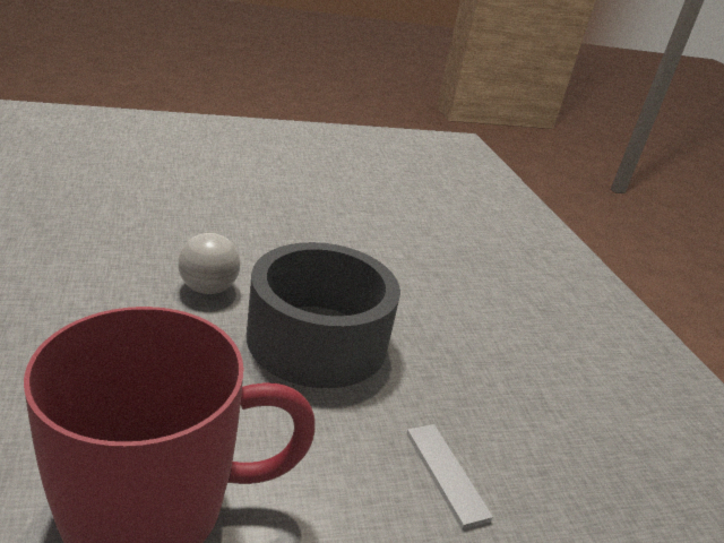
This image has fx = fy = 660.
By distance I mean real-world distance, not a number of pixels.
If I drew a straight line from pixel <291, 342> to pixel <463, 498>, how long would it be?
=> 5 inches.
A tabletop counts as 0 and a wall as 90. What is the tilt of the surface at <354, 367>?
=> 90 degrees.
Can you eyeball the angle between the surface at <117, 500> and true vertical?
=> 2 degrees.
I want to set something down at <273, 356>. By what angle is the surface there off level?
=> 90 degrees.
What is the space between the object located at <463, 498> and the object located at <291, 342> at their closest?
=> 2 inches.
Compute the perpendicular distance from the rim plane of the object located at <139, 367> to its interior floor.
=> 3 inches.
